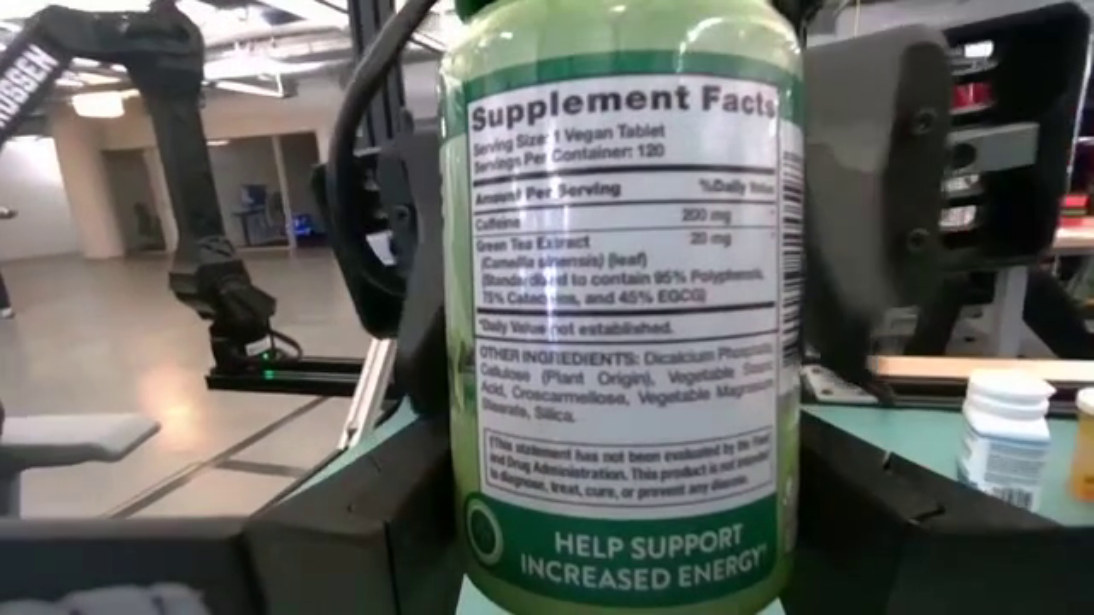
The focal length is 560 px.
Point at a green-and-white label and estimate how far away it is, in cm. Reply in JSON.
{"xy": [624, 291], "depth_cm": 6.3}
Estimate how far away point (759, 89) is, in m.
0.07
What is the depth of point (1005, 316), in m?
2.18
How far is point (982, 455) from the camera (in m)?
0.34
